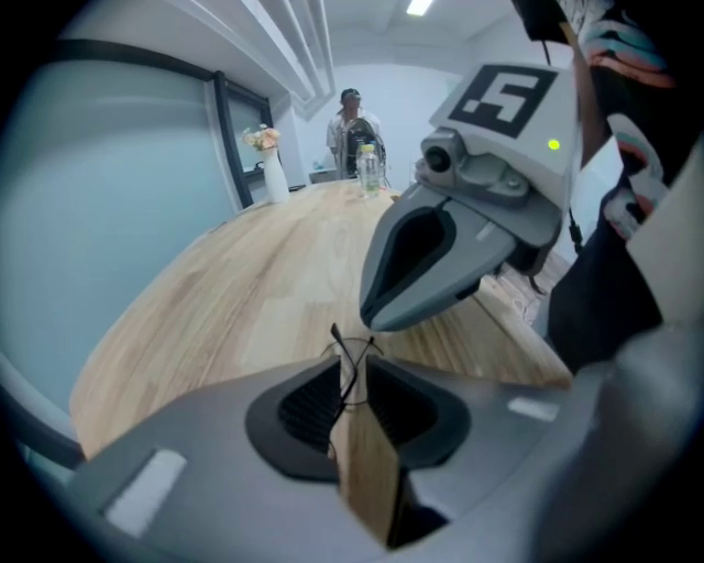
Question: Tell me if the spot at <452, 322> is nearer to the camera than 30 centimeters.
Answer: yes

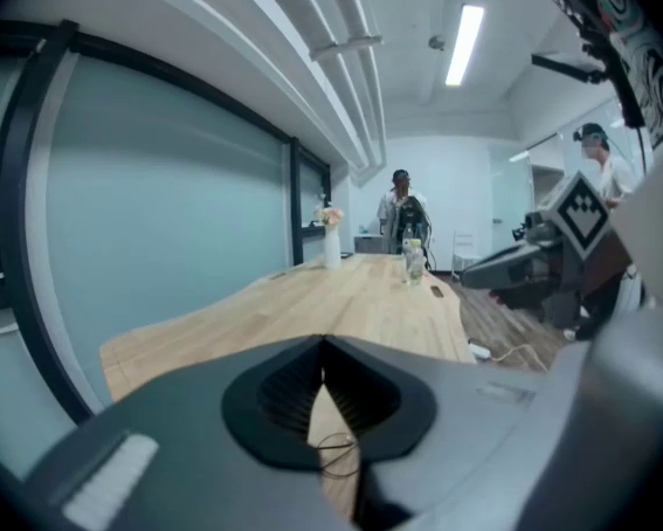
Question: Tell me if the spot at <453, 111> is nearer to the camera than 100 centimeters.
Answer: no

